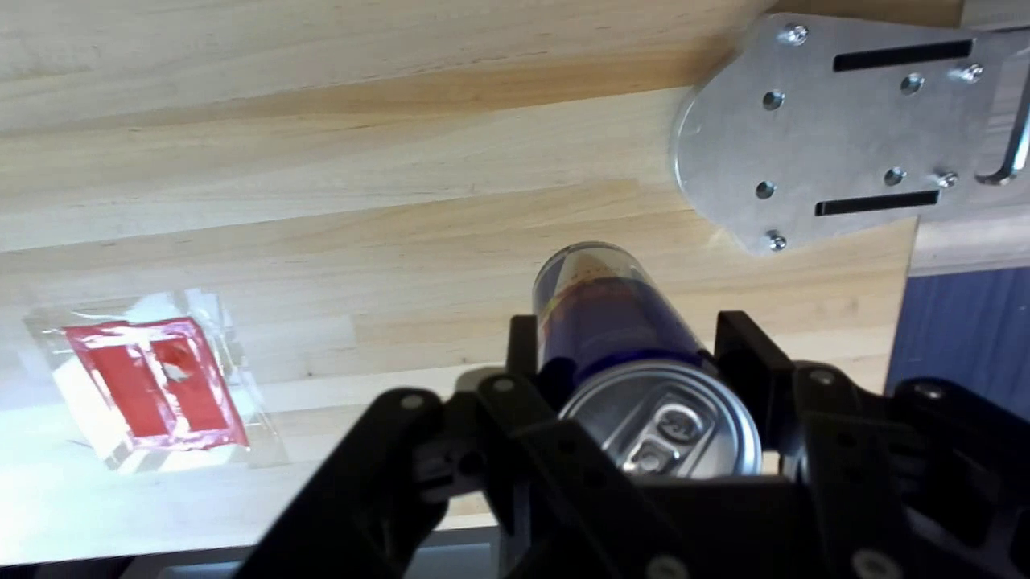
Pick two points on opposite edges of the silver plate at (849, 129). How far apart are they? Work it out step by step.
Actual size ~ 24.3 cm
Edge pixels: (675, 126), (978, 148)
Apparent size = sqrt((978 - 675)**2 + (148 - 126)**2) = 304 px
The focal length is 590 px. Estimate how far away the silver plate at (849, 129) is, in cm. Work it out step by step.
Depth = focal length * actual size / apparent size = 590 * 24.3 / 304 = 47.2 cm
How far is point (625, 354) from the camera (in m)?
0.137
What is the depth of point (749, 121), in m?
0.451
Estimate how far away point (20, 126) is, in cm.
46.7
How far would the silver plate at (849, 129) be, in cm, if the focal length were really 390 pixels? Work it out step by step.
Depth = focal length * actual size / apparent size = 390 * 24.3 / 304 = 31.2 cm
